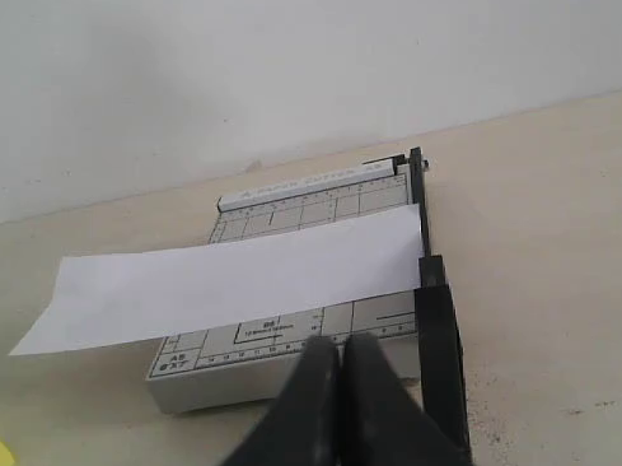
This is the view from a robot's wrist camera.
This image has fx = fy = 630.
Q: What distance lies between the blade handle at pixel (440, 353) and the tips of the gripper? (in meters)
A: 0.185
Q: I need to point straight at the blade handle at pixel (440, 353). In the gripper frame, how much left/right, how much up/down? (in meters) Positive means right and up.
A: [0.048, -0.095]
